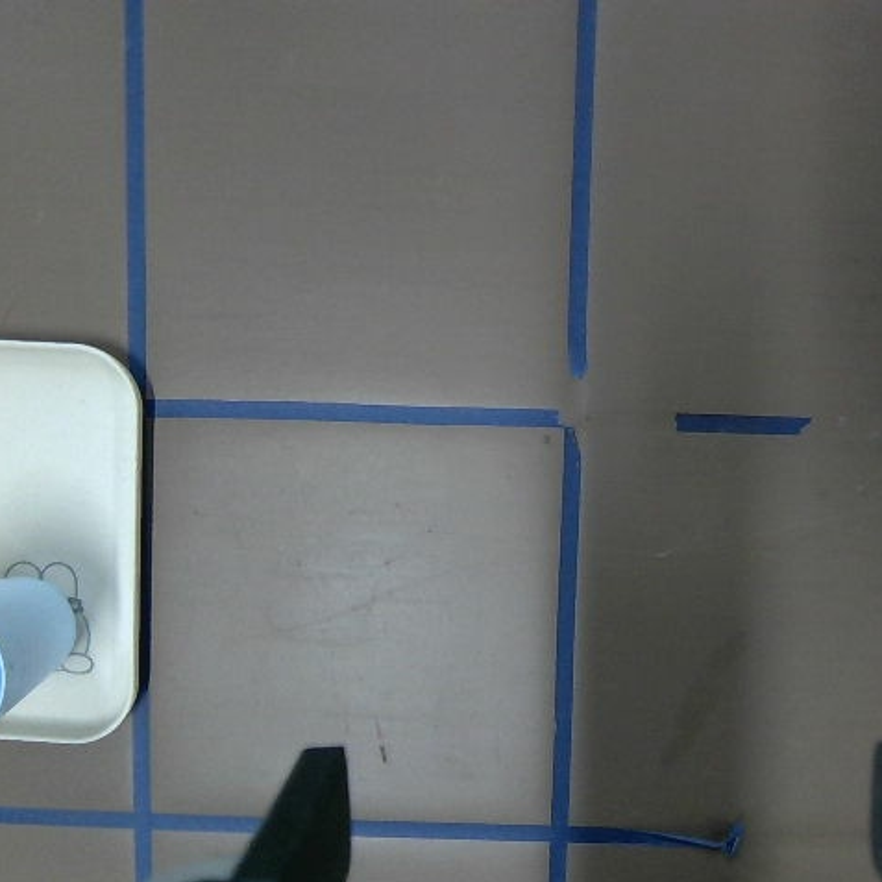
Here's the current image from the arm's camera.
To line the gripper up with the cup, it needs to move 27.5 centimeters left.
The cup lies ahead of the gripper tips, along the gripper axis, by 25.3 centimeters.
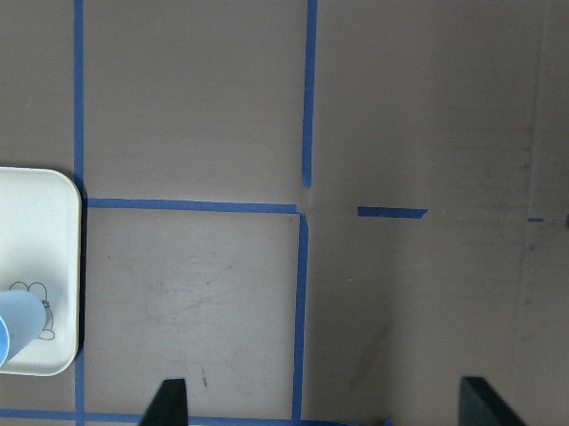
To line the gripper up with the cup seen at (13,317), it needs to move 27.2 centimeters left.
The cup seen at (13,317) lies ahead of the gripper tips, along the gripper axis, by 25.0 centimeters.
